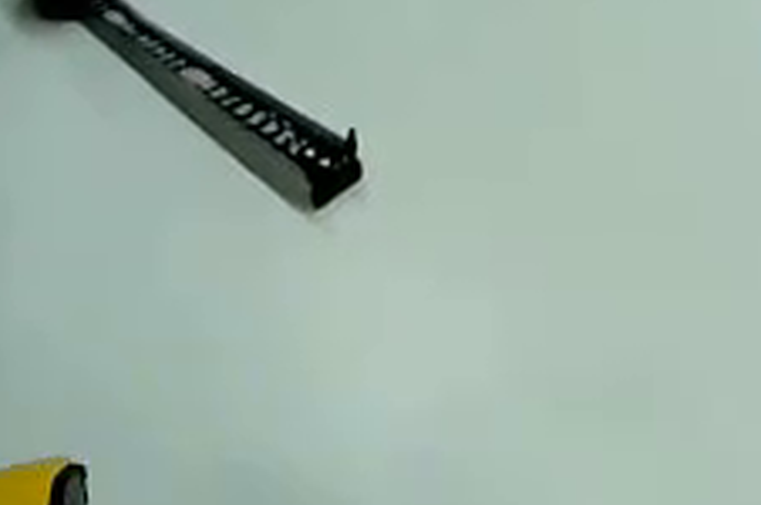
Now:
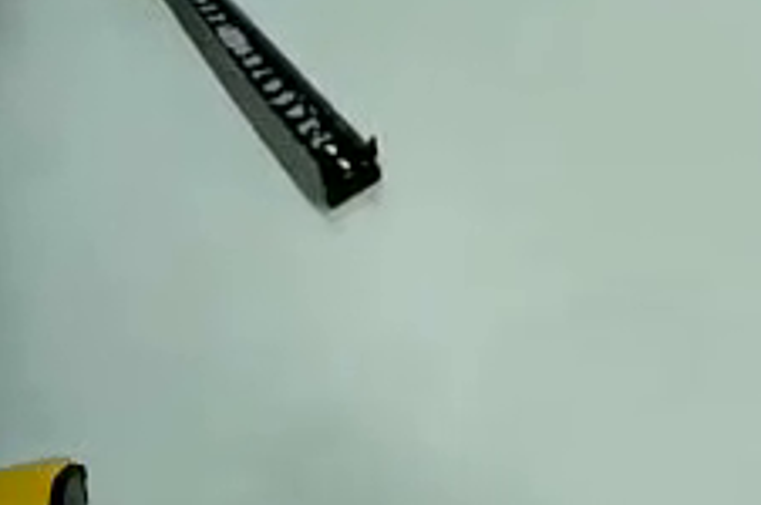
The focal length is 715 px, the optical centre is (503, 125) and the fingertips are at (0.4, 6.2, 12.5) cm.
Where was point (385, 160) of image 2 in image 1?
[363, 155]
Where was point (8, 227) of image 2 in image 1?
out of view
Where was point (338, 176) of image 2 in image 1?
[322, 175]
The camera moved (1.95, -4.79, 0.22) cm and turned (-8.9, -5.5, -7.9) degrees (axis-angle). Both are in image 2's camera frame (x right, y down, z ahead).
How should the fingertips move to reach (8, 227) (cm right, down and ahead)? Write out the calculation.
Match in image 1: out of view, so can't triangulate
Estimated depth ≈ 24.6 cm
Right of the camera ≈ -20.8 cm
Down from the camera ≈ 4.3 cm
Offset = (right, down, depth) - fingertips = (-20.8, 4.3, 24.6) - (0.4, 6.2, 12.5) = (-21.2, -1.9, 12.1) cm
Would the fingertips close on that exact spot? no
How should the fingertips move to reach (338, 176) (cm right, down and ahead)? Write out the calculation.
Match in image 1: (322, 175)
Lens distortion: small
Without the rotation = (322, 175) rotated by (8.9, 5.5, 7.9) degrees = (395, 44)
Parallax in y = 44 - 176 = -132 px
Pixels from centre = 44 - 125 = -81 px
Depth = (focal length · move down - pixels from centre · move ahead) / parallax = (715 · (-4.79) - (-81) · 0.22) / (-132) = (-3424.85 - (-17.82)) / (-132) = -3407.03 / (-132) = 25.8 cm
Right of the camera ≈ -6.1 cm
Down from the camera ≈ 1.9 cm
Offset = (right, down, depth) - fingertips = (-6.1, 1.9, 25.8) - (0.4, 6.2, 12.5) = (-6.5, -4.3, 13.3) cm
Would the fingertips close on that exact spot? no
